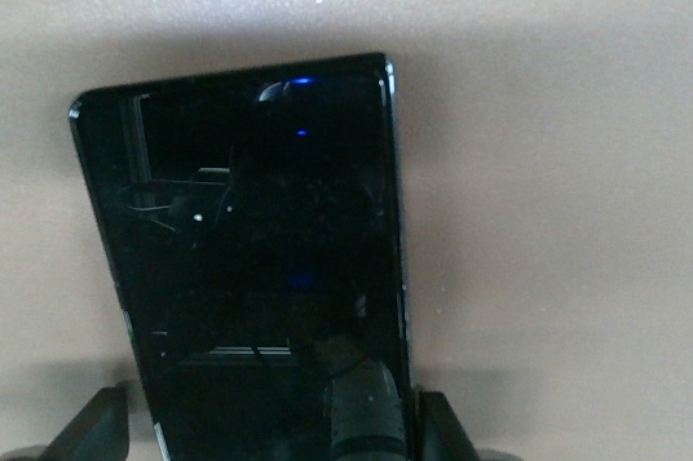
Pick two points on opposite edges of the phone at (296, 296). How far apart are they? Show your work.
Actual span ≈ 7.0 cm
Opposite edges: (124, 313), (403, 287)
Span in pixels = √((403 − 124)² + (313 − 287)²) = 280 px
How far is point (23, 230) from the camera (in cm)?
12.8
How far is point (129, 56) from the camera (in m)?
0.113
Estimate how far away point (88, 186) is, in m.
0.114
